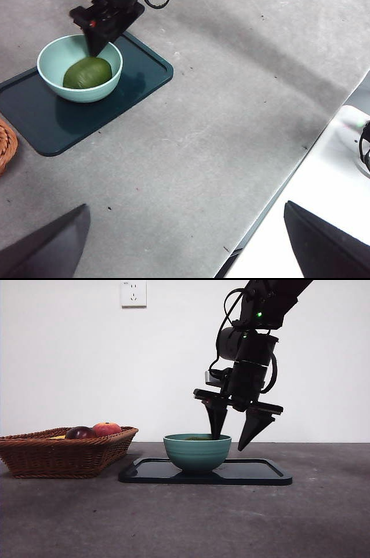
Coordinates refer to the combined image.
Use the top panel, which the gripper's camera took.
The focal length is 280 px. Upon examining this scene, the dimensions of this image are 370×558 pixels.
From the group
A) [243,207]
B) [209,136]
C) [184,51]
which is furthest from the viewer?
[184,51]

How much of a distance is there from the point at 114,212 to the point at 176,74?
0.906ft

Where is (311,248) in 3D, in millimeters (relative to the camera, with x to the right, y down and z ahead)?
(44, 38, 98)

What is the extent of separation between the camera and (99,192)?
0.383 m

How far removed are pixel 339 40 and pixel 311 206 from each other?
17.30 inches

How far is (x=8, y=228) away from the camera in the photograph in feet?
1.132

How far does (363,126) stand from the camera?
0.517 m

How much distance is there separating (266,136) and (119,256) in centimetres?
29.1

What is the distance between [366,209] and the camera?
42.0 cm

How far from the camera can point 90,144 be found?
1.386ft

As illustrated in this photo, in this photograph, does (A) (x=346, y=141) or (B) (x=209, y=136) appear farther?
(A) (x=346, y=141)

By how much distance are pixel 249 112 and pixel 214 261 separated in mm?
258

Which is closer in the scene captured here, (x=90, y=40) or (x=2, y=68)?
(x=90, y=40)

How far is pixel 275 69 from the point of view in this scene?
0.570 metres

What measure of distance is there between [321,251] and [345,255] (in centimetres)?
1.3

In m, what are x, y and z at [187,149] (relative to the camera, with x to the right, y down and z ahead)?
(0.005, 0.016, 0.440)

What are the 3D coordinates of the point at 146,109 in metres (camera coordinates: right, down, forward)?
(-0.064, -0.049, 0.472)

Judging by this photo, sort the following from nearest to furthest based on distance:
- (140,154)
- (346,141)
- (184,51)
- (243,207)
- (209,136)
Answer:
(243,207)
(140,154)
(209,136)
(346,141)
(184,51)

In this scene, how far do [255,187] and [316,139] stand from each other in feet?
0.522

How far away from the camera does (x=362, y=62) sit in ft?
2.033

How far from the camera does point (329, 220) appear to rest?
0.404 meters

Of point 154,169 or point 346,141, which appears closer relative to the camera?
point 154,169

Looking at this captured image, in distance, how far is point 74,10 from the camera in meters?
0.405
